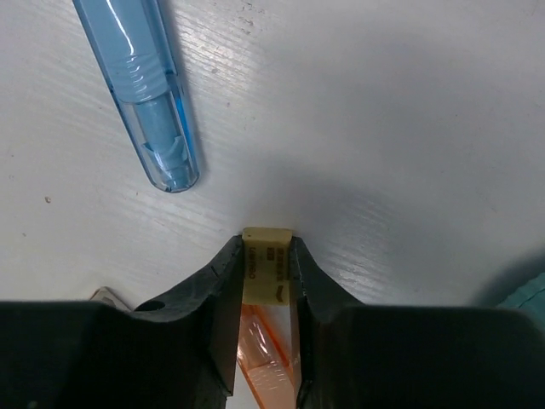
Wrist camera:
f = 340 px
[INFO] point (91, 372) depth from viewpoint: 4 cm
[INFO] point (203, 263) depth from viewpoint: 15 cm
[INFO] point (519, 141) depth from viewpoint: 13 cm
